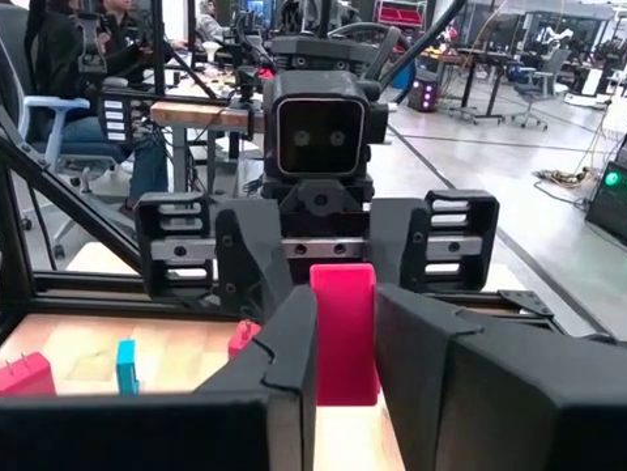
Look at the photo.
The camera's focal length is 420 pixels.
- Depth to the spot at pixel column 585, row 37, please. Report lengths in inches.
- Estimated at 201.4 in.
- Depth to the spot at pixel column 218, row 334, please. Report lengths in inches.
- Estimated at 21.6 in.
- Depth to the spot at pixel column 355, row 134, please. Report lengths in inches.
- Estimated at 8.5 in.
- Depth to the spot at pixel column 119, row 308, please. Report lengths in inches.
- Estimated at 21.8 in.
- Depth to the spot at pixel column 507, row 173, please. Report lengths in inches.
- Estimated at 167.3 in.
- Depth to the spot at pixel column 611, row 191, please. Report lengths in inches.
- Estimated at 123.9 in.
